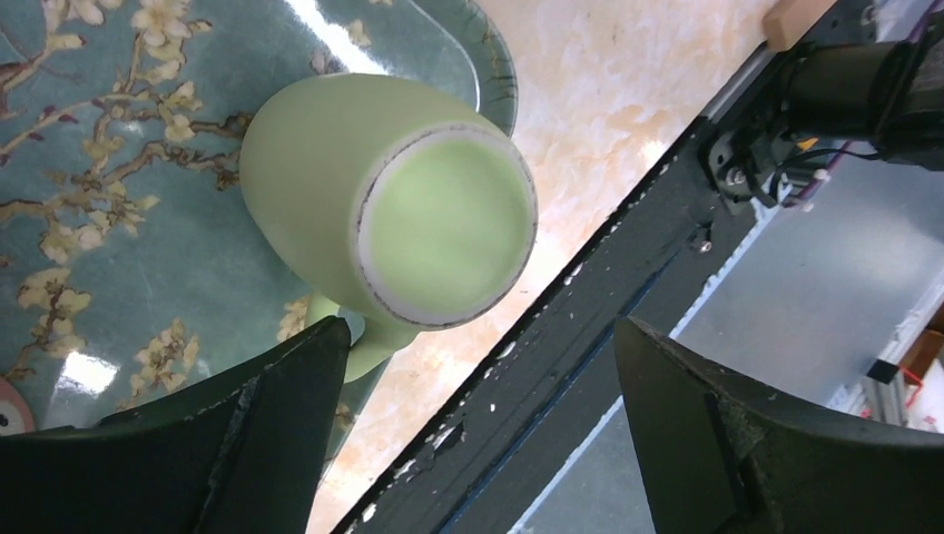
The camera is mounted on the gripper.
Question: Which side of the tray at (151, 294) are the gripper jaws on in the image, right or left?
Answer: right

Question: To end up at the tray at (151, 294), should the mug at (391, 197) be nudged left or right?
Answer: left

Question: Toward the mug at (391, 197): does the tray at (151, 294) go closer to the camera or farther from the camera?
Answer: closer

Question: In this photo, would you say the tray at (151, 294) is down or up from the mug at (391, 197)?
Answer: down

